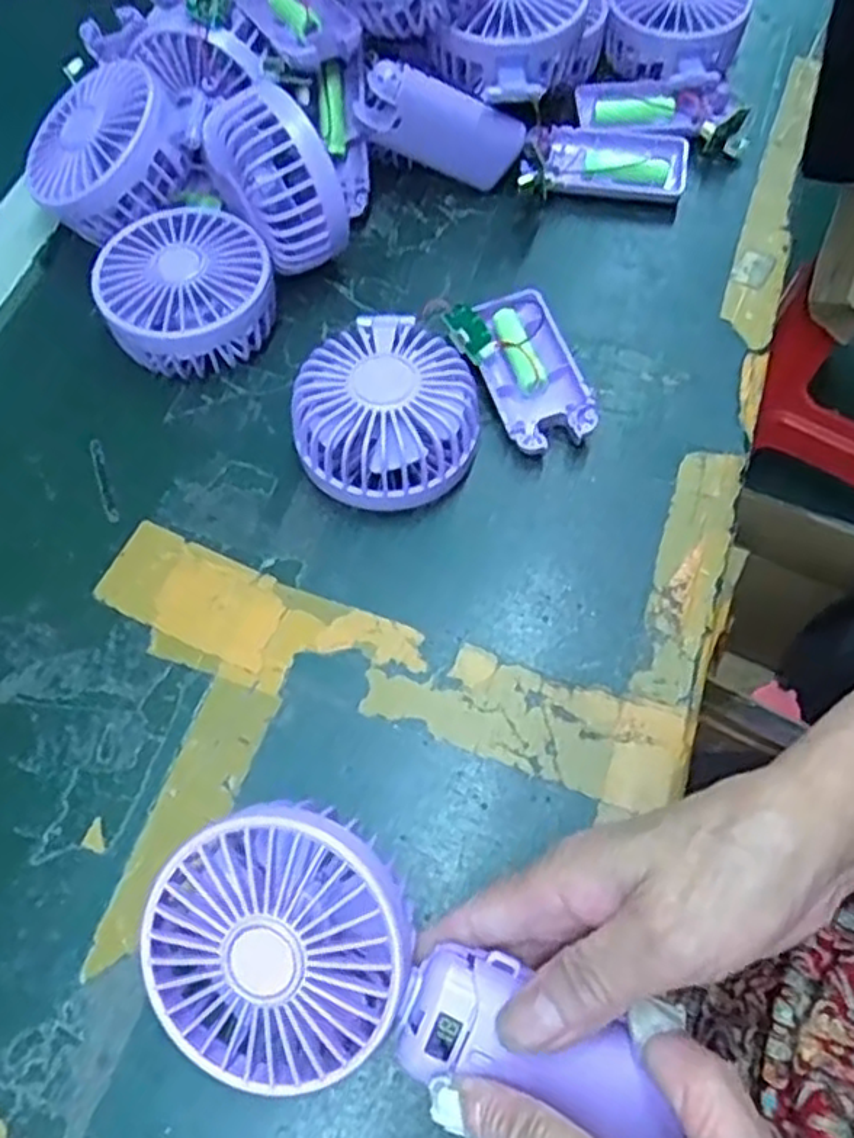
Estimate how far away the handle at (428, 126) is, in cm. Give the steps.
Edge pixels: (358, 80), (517, 160)
True size ≈ 9.9 cm
Apparent size = √((517 − 358)² + (160 − 80)²) = 178 px
Focal length ≈ 830 px
Depth = focal length × true size ÷ apparent size = 830 × 9.9 ÷ 178 = 46.2 cm
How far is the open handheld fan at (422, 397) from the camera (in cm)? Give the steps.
Edge pixels: (296, 453), (566, 342)
True size ≈ 14.0 cm
Apparent size = √((566 − 296)² + (453 − 342)²) = 292 px
Depth = focal length × true size ÷ apparent size = 830 × 14.0 ÷ 292 = 39.8 cm
